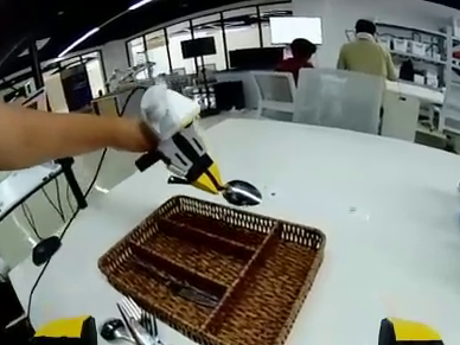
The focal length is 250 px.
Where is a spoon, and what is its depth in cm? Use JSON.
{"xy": [241, 191], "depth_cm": 41.2}
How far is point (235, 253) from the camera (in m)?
0.444
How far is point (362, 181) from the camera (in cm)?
62.8
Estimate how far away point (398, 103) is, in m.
2.040
